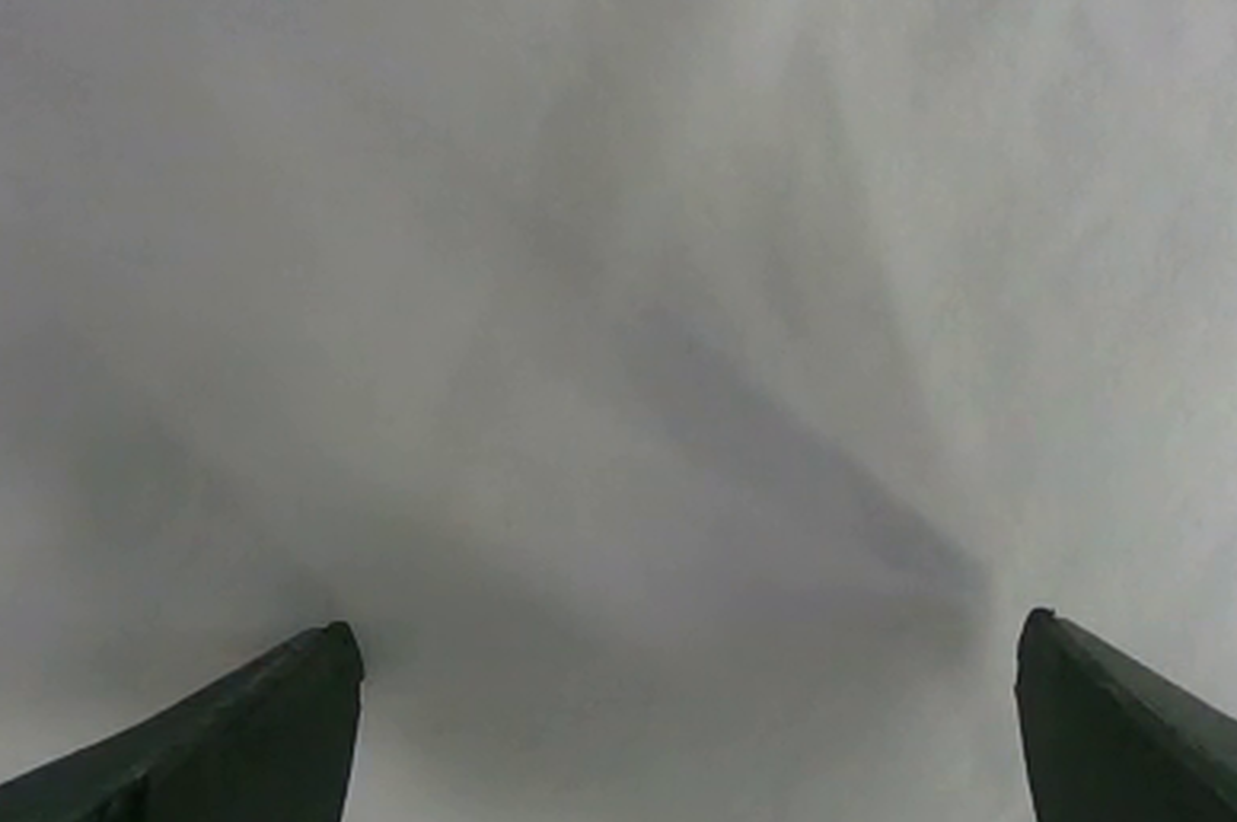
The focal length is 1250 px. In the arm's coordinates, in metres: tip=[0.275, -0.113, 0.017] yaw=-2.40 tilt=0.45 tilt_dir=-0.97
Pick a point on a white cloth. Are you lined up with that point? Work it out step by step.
White cloth: pixel (661, 224)
Going straight down, the gripper lands at: (680, 616)
Gap right in the image ~ -0.001 m
Gap up in the image ~ 0.050 m
Image right, in the arm's axes = (cos(yaw), sin(yaw)) = (cos(-2.40), sin(-2.40)) = (-0.737, -0.675)
Image up, in the arm's axes = (-sin(yaw), cos(yaw)) = (0.675, -0.737)
Move = gap right * image right + gap up * image up = -0.001 * (-0.737, -0.675) + 0.050 * (0.675, -0.737) = (0.034, -0.036) m
New position = tip + move = (0.275, -0.113) + (0.034, -0.036) = (0.309, -0.149) m
Length of the move = sqrt(0.034**2 + (-0.036)**2) = 0.050 m
Lined up (within 0.02 m)? 0.050 >= 0.02, so no
